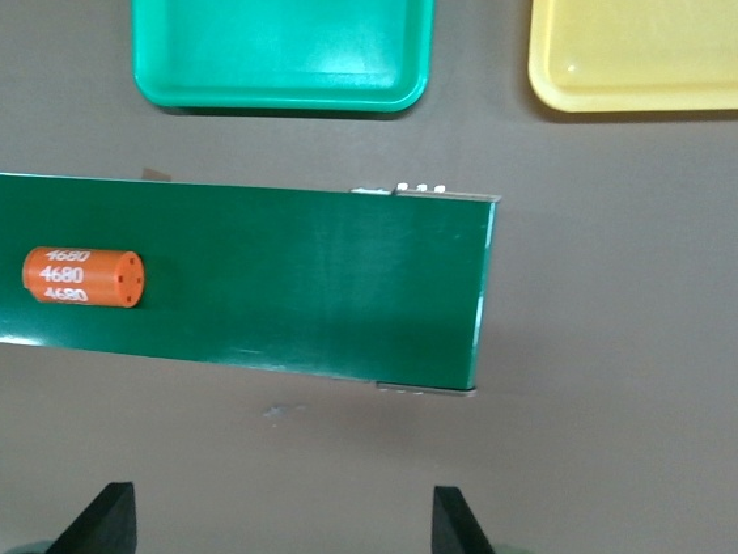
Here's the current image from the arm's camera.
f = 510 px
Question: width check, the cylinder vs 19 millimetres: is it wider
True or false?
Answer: True

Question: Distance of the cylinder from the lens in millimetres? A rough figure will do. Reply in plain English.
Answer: The depth is 400 millimetres.

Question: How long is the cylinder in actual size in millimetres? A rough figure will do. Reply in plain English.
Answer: Estimated 95 millimetres.

